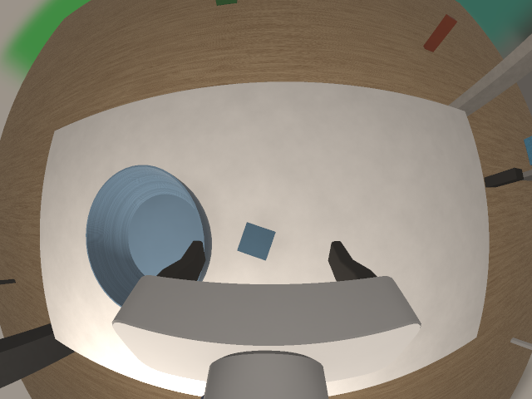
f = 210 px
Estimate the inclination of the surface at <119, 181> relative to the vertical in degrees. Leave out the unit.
3

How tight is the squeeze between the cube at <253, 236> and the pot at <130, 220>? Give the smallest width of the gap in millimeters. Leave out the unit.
33

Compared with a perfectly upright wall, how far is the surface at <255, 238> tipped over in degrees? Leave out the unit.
90

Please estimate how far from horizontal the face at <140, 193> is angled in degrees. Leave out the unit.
63

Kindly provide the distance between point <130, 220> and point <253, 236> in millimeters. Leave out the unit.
222

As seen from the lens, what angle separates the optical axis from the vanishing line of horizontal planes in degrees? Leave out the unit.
81

